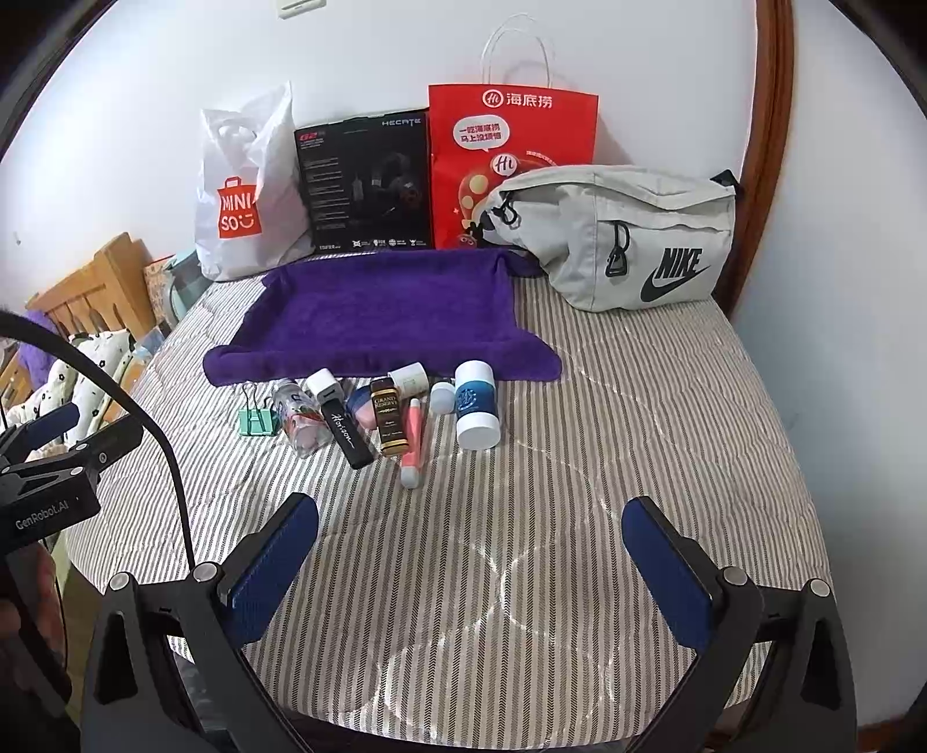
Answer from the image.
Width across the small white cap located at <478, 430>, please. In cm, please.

roughly 3.5 cm

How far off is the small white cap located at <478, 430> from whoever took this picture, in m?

roughly 0.283 m

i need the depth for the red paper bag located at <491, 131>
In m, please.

roughly 0.377 m

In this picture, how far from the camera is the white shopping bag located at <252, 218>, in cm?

roughly 42.9 cm

